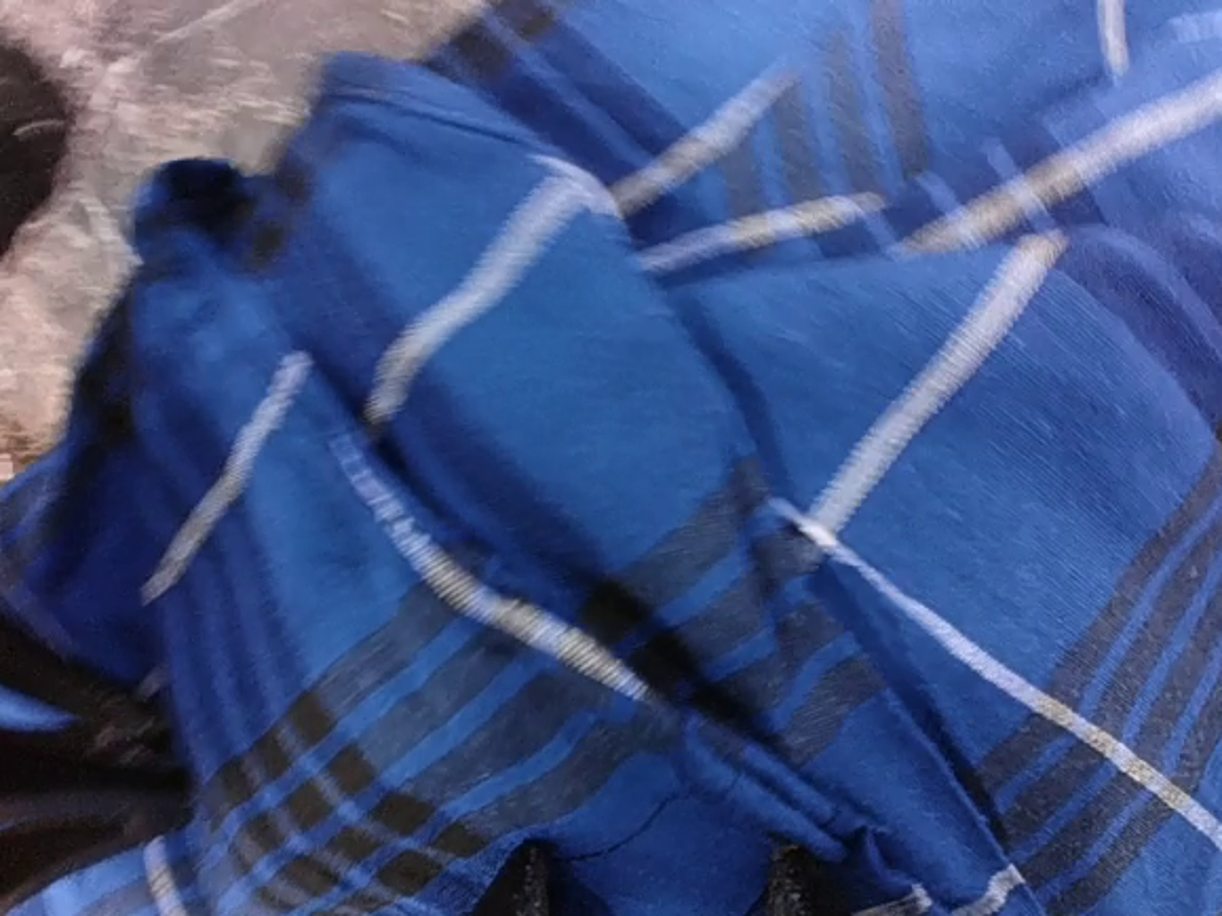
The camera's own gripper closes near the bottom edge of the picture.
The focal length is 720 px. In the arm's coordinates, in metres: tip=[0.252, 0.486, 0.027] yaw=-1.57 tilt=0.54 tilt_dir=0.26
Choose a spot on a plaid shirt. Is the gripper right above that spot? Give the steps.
Plaid shirt: at (667, 454)
Going straight down, the gripper lands at: (659, 874)
Gap right in the image ≈ 0.003 m
Gap up in the image ≈ 0.058 m
Image right, in the arm's axes = (cos(yaw), sin(yaw)) = (cos(-1.57), sin(-1.57)) = (0.001, -1.000)
Image up, in the arm's axes = (-sin(yaw), cos(yaw)) = (1.000, 0.001)
Move = gap right × image right + gap up × image up = 0.003 × (0.001, -1.000) + 0.058 × (1.000, 0.001) = (0.058, -0.003) m
Target = tip + move = (0.252, 0.486) + (0.058, -0.003) = (0.310, 0.483) m
Distance to move = √(0.058² + (-0.003)²) = 0.058 m
Lined up (within 0.02 m)? 0.058 ≥ 0.02, so no
